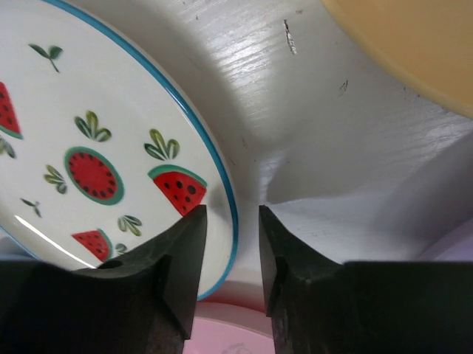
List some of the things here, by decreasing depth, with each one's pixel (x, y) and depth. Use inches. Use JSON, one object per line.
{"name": "pink plate", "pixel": [217, 329], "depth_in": 9.5}
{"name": "yellow plate", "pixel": [427, 45], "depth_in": 3.3}

